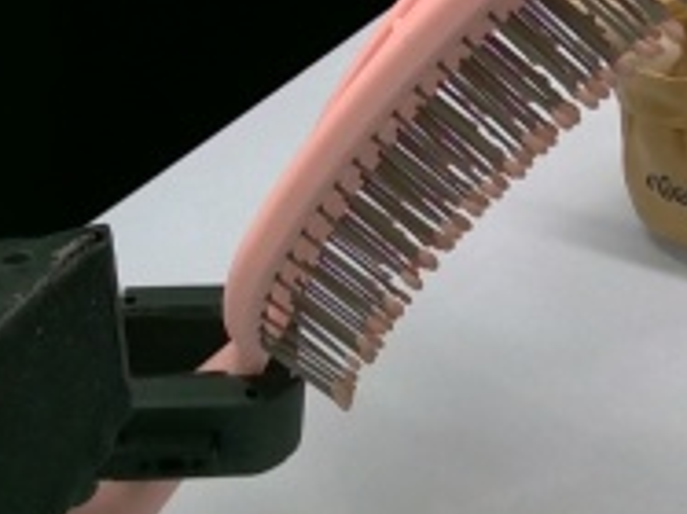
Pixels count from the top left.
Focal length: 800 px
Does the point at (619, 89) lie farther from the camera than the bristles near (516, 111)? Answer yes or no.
yes
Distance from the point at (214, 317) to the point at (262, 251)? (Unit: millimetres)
54 millimetres
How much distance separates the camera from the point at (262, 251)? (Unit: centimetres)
13.5 centimetres
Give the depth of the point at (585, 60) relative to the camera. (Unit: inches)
4.6 inches
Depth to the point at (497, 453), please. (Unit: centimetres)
25.5 centimetres
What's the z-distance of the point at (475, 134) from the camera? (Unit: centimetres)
12.5 centimetres
